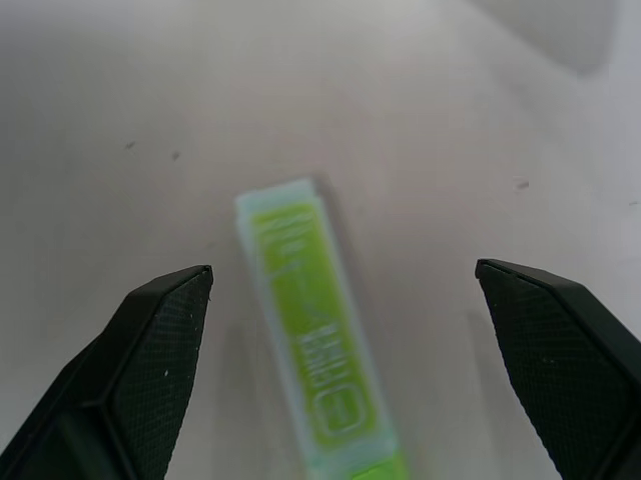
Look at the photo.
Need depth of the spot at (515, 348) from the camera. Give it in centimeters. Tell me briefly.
The range from the camera to the spot at (515, 348) is 8.5cm.
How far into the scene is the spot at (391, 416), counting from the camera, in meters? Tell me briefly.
The spot at (391, 416) appears at a camera distance of 0.105m.
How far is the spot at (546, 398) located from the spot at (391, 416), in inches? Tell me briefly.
The actual distance between the spot at (546, 398) and the spot at (391, 416) is close to 1.7in.
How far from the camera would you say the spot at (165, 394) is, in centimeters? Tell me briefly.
Seen from the camera, the spot at (165, 394) lies at a depth of 7.1cm.
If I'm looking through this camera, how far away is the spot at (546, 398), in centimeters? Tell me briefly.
The spot at (546, 398) appears at a camera distance of 7.4cm.
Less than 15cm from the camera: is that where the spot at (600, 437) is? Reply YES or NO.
YES
